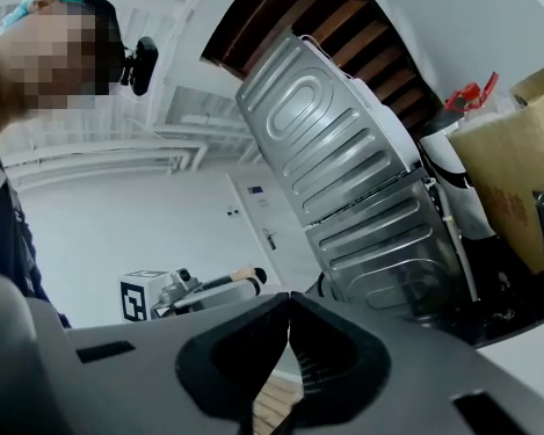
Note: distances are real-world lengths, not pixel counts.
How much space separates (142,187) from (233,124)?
4.142 feet

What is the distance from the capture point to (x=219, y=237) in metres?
2.10

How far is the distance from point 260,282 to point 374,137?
21.60 inches

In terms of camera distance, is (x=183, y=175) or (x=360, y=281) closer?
(x=360, y=281)

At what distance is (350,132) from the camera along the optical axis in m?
0.52

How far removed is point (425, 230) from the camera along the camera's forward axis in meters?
0.43

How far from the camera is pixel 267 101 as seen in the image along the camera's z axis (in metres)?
0.72

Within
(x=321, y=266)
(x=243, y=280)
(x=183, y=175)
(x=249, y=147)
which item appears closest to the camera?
(x=243, y=280)

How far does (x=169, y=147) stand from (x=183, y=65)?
950 millimetres

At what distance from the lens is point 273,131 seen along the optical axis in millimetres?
741

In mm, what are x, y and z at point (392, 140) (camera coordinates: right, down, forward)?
(382, -242, 450)

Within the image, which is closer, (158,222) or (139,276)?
(139,276)

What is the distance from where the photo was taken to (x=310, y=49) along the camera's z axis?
521 mm

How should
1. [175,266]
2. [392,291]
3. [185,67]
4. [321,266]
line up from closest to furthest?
[392,291] → [321,266] → [185,67] → [175,266]

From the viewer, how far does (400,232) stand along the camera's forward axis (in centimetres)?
49.0

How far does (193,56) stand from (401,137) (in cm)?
152.2

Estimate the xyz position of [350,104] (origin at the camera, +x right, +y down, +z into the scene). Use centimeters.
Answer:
(26.5, -38.6, 49.4)

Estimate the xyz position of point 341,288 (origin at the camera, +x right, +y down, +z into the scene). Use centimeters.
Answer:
(29.4, 31.1, 69.9)

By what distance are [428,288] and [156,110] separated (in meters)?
2.09

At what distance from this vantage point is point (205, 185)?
89.12 inches

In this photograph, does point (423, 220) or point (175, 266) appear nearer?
point (423, 220)

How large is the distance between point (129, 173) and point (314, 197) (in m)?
2.12

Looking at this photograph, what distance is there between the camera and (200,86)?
1.27m
